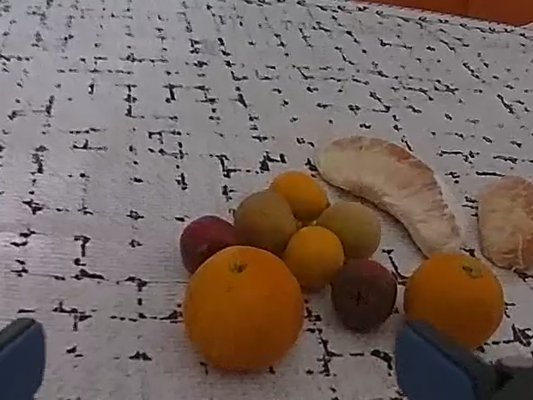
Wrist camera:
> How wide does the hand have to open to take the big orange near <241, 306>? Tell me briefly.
About 4.0 cm across.
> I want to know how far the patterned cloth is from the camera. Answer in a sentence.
It's about 30.3 cm away.
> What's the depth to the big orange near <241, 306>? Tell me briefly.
Depth: 20.3 cm.
